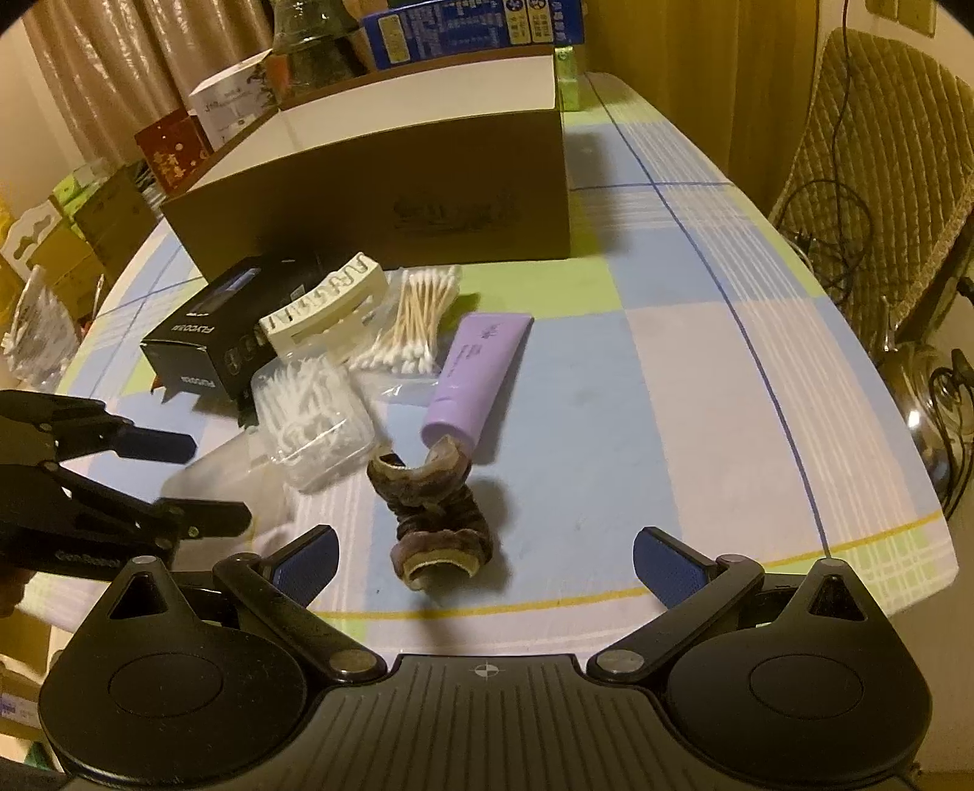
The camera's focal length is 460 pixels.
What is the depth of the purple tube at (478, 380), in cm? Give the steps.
Actual size: about 3.2 cm
Edge pixels: (444, 365), (498, 389)
Apparent size = sqrt((498 - 444)^2 + (389 - 365)^2) = 59 px
Distance = focal length * actual size / apparent size = 460 * 3.2 / 59 = 24.9 cm
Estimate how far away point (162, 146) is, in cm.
48.7
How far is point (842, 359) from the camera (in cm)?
22.2
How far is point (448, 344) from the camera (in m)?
0.281
